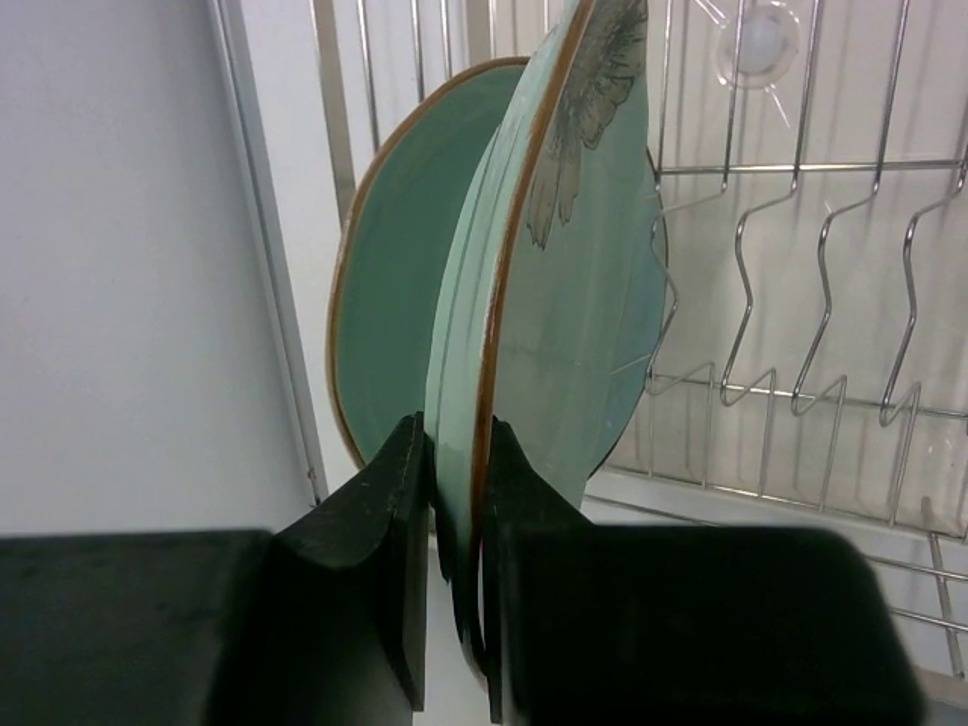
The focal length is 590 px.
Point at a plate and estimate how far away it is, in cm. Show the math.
Position in the image: (398, 233)
Edge pixels: (345, 444), (455, 76)
Size in pixels = √((455 − 345)² + (444 − 76)²) = 384 px
Actual size ≈ 12.6 cm
Depth = focal length × actual size / size in pixels = 590 × 12.6 / 384 = 19.4 cm
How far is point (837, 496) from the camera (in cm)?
31.5
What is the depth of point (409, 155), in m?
0.185
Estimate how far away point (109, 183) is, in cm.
43.9
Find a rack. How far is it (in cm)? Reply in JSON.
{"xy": [808, 381], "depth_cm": 31.2}
